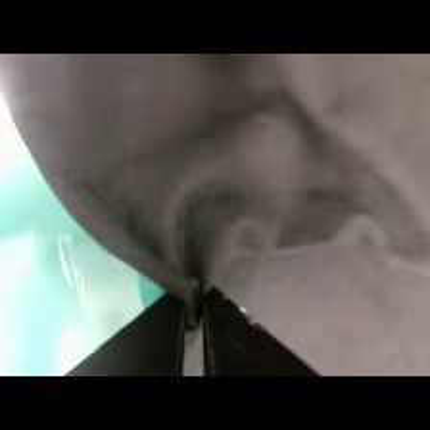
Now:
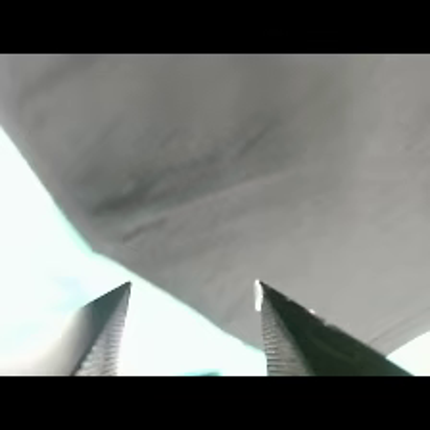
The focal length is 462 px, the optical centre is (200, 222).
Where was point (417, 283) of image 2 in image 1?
out of view
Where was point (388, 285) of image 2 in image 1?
out of view
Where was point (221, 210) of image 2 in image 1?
out of view
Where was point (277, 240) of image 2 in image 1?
out of view
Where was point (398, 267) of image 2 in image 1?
out of view
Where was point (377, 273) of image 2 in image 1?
out of view
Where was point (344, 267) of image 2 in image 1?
out of view
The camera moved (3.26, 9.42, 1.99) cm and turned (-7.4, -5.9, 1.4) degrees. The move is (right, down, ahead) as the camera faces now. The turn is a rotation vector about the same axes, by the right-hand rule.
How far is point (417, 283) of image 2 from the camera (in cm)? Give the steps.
Same point in image 1: out of view, so can't triangulate
Depth: about 31.6 cm
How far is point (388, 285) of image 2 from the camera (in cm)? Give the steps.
Same point in image 1: out of view, so can't triangulate
Depth: about 31.1 cm
